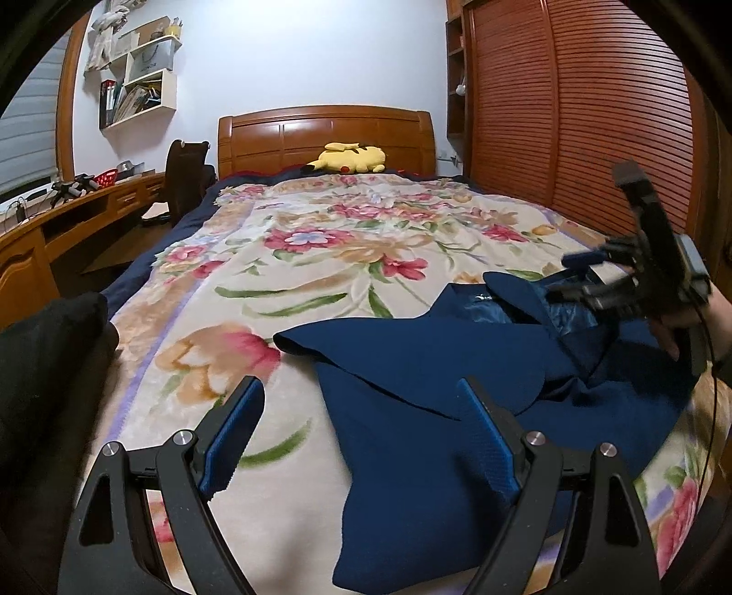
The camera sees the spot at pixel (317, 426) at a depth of 20 centimeters.
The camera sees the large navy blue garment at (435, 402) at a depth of 18 centimeters.
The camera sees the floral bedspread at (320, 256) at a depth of 50 centimeters.
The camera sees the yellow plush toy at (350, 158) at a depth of 136 centimeters.
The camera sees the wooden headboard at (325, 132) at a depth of 144 centimeters.
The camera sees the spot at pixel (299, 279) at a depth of 42 centimeters.
